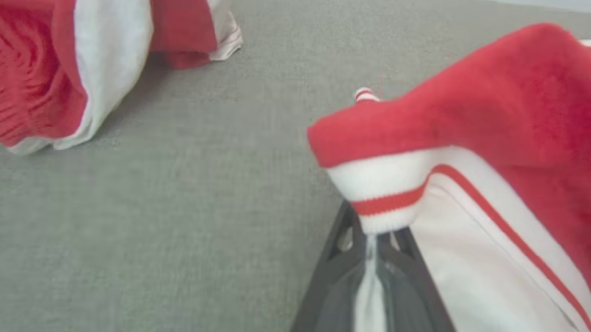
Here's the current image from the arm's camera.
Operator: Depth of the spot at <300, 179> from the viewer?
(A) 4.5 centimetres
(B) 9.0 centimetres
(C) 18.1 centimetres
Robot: (C) 18.1 centimetres
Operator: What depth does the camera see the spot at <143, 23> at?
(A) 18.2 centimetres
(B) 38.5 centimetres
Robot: (A) 18.2 centimetres
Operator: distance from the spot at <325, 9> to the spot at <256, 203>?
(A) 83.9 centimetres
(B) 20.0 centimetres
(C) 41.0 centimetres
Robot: (B) 20.0 centimetres
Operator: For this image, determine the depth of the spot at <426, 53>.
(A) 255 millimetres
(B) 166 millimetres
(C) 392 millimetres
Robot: (A) 255 millimetres
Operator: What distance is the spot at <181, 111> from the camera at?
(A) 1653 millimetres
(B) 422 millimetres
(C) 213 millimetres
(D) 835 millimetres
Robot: (C) 213 millimetres
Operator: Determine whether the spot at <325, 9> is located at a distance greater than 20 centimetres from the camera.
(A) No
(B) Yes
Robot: (B) Yes
